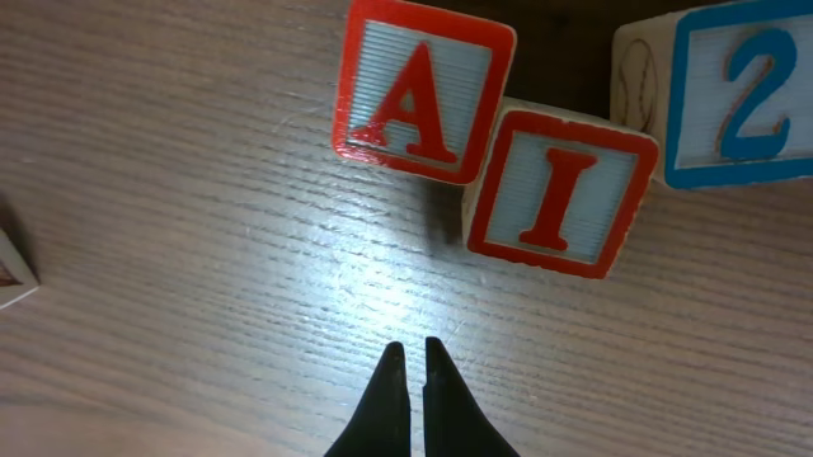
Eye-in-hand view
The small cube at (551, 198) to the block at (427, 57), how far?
3.4 cm
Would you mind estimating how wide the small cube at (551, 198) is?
2.9 cm
